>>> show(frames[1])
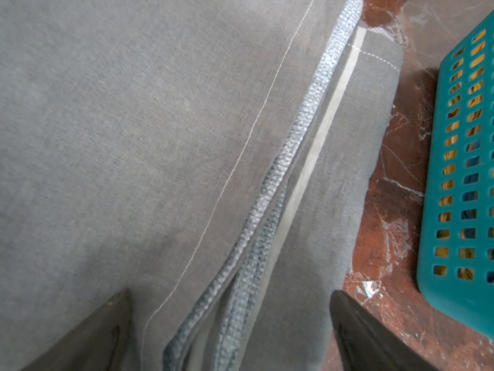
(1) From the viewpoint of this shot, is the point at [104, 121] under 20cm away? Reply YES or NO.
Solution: YES
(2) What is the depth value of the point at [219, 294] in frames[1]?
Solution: approx. 8.8cm
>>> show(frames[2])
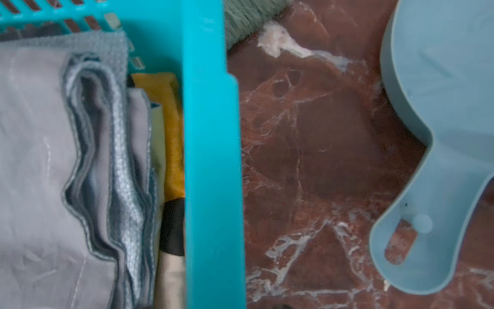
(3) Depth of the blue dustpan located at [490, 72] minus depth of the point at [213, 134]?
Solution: approx. 10.0cm
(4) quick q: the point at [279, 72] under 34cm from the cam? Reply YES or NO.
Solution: YES
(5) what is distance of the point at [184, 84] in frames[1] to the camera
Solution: approx. 10.4cm
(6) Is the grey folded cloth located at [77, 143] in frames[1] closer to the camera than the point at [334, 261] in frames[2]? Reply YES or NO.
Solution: YES
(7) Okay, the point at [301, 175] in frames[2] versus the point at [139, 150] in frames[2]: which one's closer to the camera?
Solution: the point at [139, 150] in frames[2]
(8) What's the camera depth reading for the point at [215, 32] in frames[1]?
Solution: approx. 11.2cm
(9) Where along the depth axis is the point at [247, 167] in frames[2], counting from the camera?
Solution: approx. 17.9cm
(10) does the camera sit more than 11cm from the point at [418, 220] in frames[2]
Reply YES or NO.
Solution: YES
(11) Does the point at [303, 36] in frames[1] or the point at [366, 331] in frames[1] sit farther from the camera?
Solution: the point at [303, 36] in frames[1]
